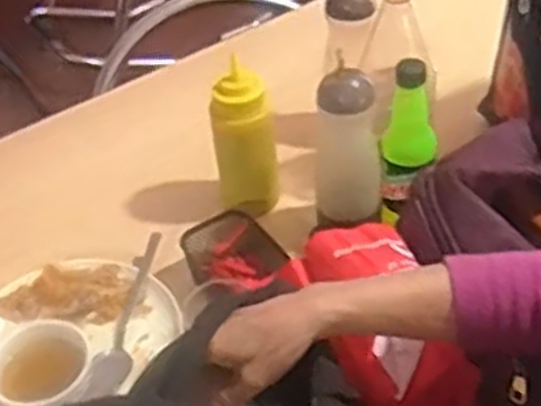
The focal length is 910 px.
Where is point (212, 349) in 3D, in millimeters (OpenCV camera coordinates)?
(-41, 105, 649)

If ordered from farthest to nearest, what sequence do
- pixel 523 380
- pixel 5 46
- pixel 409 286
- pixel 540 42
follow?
1. pixel 5 46
2. pixel 540 42
3. pixel 523 380
4. pixel 409 286

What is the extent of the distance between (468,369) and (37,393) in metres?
0.40

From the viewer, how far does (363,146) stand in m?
0.95

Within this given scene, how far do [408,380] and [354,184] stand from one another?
278 millimetres

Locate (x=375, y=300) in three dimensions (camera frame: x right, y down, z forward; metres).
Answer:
(0.075, 0.070, 0.657)

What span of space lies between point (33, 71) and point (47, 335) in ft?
5.91

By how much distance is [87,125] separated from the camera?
115.6cm

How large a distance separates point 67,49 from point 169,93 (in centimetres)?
136.6

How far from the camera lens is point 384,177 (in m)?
0.96

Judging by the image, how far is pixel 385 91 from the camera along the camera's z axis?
0.96 meters

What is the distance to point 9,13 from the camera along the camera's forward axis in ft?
8.00

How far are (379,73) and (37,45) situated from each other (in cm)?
173.9

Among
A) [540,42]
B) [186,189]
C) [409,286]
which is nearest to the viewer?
[409,286]

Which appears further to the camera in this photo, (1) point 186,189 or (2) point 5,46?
(2) point 5,46

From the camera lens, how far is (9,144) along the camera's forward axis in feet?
3.74

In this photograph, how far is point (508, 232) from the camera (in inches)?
31.43

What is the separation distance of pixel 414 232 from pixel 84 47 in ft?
5.81

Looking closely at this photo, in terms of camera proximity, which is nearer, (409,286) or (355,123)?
(409,286)

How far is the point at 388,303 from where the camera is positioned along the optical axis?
0.66 meters

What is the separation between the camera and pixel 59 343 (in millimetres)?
863

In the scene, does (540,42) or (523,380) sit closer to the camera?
(523,380)

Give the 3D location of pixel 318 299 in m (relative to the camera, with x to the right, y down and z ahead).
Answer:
(0.035, 0.070, 0.660)
